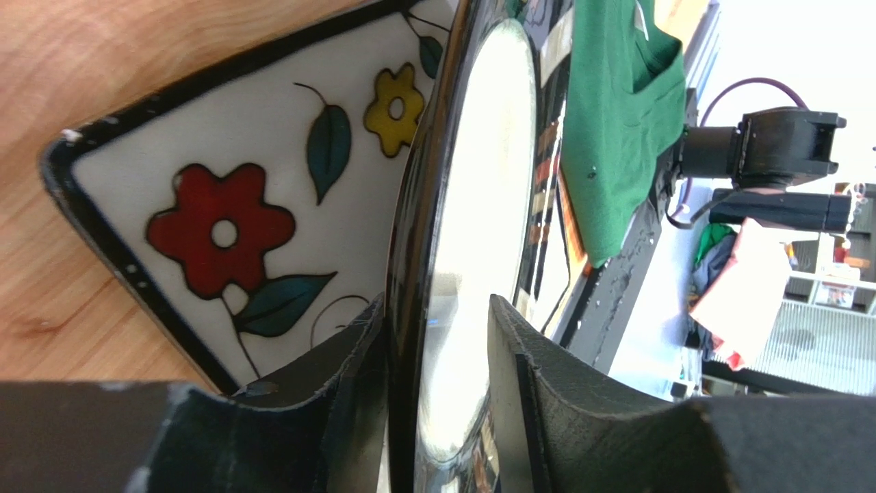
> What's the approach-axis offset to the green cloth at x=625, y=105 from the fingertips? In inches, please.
Something like 8.5 in.
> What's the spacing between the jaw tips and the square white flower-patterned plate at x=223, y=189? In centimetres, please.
I'd put it at 7.5 cm.
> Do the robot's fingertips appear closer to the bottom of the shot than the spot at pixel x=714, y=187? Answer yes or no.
Yes.
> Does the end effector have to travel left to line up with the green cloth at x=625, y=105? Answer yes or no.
no
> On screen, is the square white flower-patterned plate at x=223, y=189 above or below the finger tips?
In the camera image, the square white flower-patterned plate at x=223, y=189 is above the finger tips.
